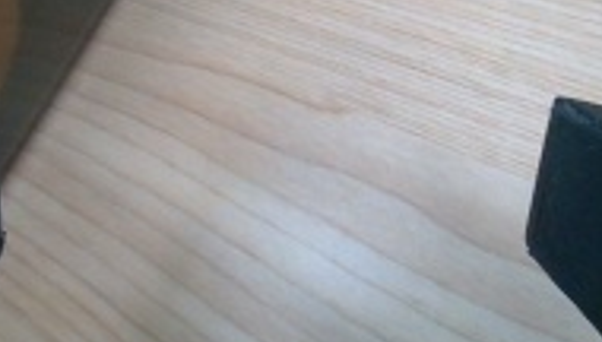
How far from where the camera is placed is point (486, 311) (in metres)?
0.14

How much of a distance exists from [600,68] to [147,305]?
0.12 metres

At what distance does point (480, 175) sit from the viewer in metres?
0.16

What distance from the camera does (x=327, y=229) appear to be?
0.15m

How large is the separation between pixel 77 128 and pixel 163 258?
0.05 m

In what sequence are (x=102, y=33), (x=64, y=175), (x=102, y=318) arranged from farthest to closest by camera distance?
(x=102, y=33), (x=64, y=175), (x=102, y=318)

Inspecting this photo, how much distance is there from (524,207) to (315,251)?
0.147 feet

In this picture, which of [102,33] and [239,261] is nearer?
[239,261]

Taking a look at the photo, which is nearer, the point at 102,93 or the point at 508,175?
the point at 508,175

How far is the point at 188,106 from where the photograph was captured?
176 millimetres

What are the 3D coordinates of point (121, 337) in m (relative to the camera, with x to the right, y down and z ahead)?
(-0.038, 0.035, 0.145)

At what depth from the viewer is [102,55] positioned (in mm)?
188

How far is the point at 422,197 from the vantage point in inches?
6.22

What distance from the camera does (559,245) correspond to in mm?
100

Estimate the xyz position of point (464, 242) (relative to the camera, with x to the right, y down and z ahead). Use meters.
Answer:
(0.033, 0.014, 0.152)

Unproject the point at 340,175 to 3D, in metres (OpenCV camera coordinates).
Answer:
(0.008, 0.001, 0.163)

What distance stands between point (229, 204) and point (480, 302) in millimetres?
56

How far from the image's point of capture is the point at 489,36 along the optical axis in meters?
0.18

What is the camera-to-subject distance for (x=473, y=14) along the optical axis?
186mm

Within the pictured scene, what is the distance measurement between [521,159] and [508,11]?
46 millimetres

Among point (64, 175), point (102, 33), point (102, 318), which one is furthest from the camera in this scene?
point (102, 33)

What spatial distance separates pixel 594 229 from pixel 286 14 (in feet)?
0.38
